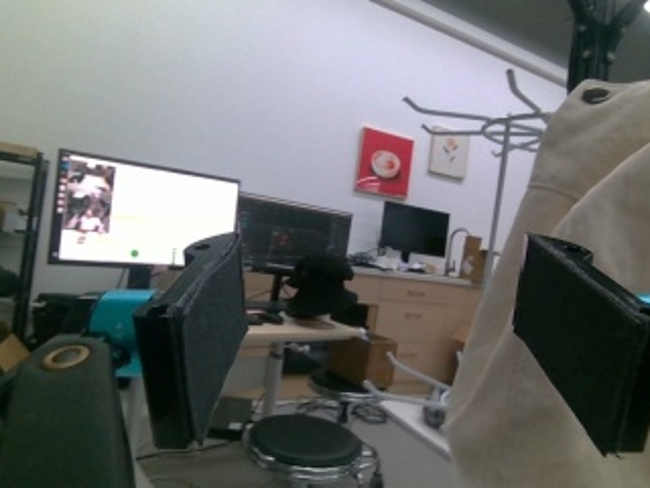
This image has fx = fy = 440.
(1) What is the depth value of point (x=133, y=403)? Use cm.
Solution: It's 161 cm away.
(2) what depth is point (x=346, y=102) at
Use cm.
Solution: 339 cm or so.
(3) What depth does the camera see point (x=181, y=458) at? Use cm.
Solution: The depth is 184 cm.
(4) Give me the range from the camera to point (x=196, y=49). Use cm.
Solution: I'd say 290 cm.
(5) Distance of point (x=441, y=98) from the lens? Use cm.
Solution: The depth is 376 cm.
(6) Which lies at a shorter distance from the camera: point (x=173, y=55) or point (x=435, y=263)?
Solution: Going with point (x=173, y=55).
